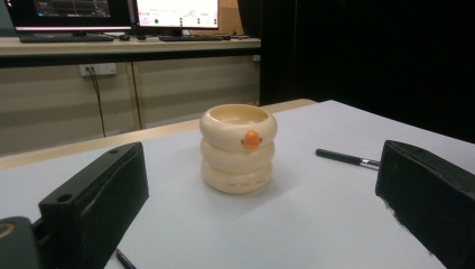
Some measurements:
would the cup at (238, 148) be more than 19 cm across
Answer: Nope
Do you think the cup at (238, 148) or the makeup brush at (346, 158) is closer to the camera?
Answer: cup
